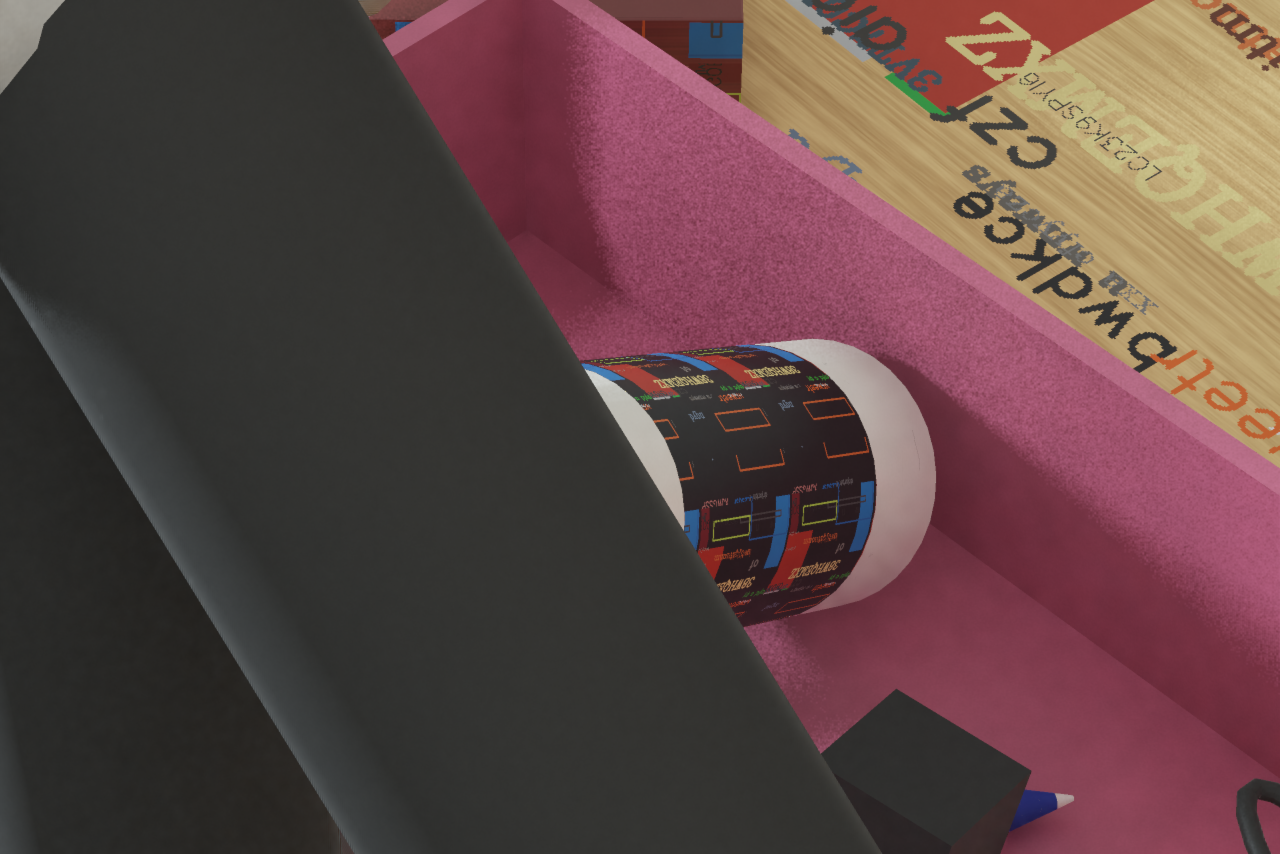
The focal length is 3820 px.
What's the depth to the spot at [573, 258]?
A. 0.3m
B. 2.7m
C. 0.7m
D. 1.4m
D
Tell me the distance from the viewpoint to the spot at [1239, 59].
A. 2.9m
B. 1.5m
B
What is the distance between the camera and the spot at [1224, 398]?
A. 2.9m
B. 0.6m
C. 0.3m
D. 1.3m
D
Which one is deeper in the image, the spot at [1226, 397] or the spot at [1211, 470]?
A. the spot at [1226, 397]
B. the spot at [1211, 470]
A
